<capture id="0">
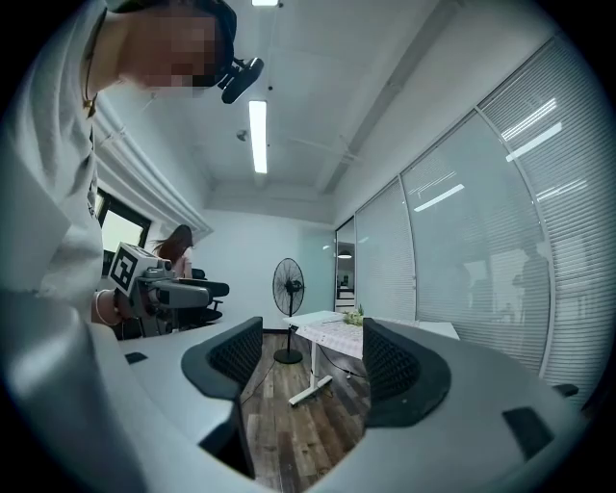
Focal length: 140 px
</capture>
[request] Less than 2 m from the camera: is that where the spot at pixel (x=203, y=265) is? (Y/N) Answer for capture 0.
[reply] N
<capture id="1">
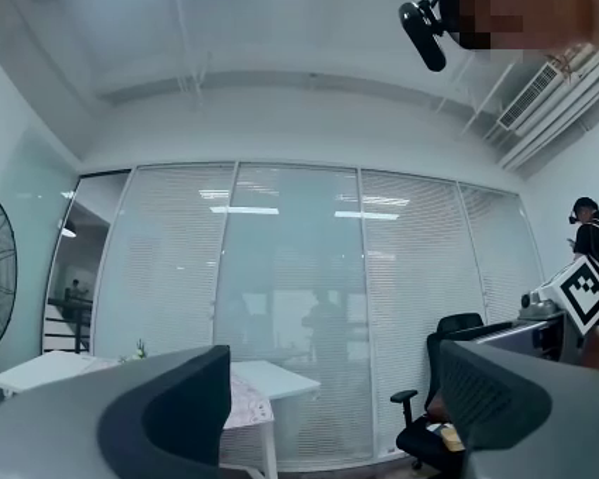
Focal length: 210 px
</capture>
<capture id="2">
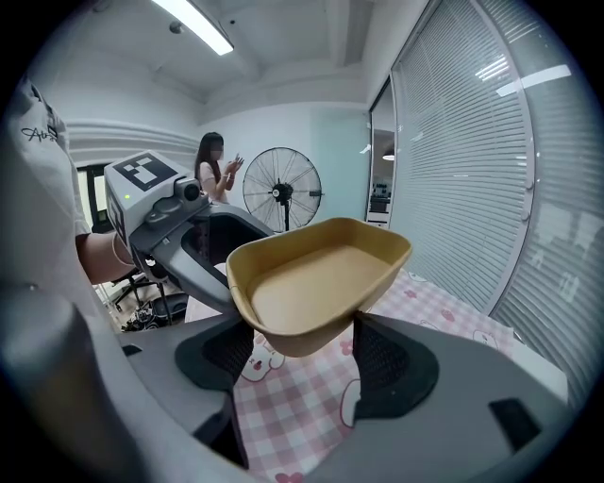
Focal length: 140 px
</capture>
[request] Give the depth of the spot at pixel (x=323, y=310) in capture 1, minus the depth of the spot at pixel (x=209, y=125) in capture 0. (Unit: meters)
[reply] -0.25 m
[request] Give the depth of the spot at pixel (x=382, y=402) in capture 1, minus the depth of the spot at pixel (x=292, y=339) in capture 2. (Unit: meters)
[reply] 1.15 m
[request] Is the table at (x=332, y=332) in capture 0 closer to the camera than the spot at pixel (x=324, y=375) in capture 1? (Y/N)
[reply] Y
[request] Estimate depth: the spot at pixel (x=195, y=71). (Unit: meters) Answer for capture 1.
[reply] 1.85 m
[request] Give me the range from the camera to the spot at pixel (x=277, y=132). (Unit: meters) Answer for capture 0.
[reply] 2.09 m
